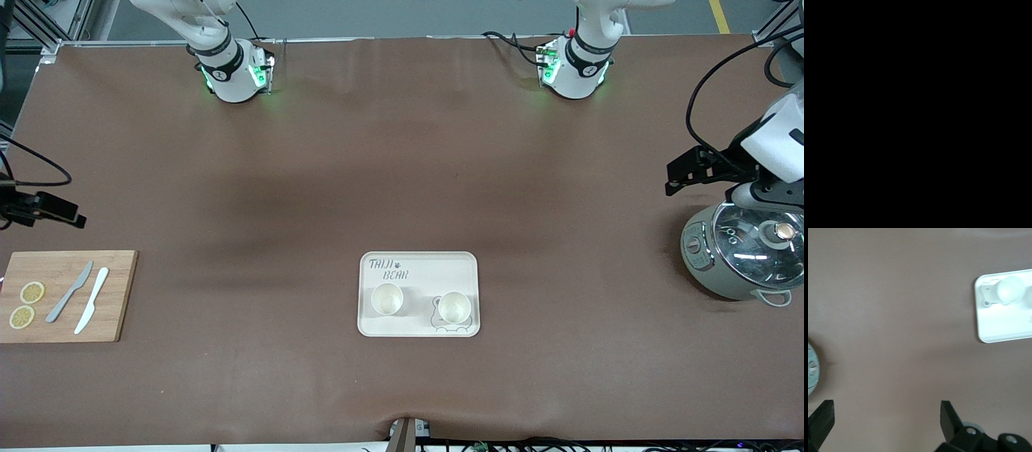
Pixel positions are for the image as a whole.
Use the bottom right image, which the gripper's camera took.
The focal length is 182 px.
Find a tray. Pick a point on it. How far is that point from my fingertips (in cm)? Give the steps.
Where the fingertips would meet: pixel (887, 410), depth ≈ 16.4 cm
Tray: pixel (1009, 328), depth ≈ 60.1 cm
Ahead = object depth - fingertip depth = 60.1 - 16.4 = 43.7 cm
Right of the fingertips ≈ 38.1 cm
Down from the fingertips ≈ -10.7 cm
Straight-line distance = √(ahead² + right² + down²) = √(43.7² + 38.1² + (-10.7)²) = 59.0 cm
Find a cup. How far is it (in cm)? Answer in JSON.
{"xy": [1009, 290], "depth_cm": 51.5}
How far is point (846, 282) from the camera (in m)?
0.59
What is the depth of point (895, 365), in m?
0.62
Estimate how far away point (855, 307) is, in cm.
59.6
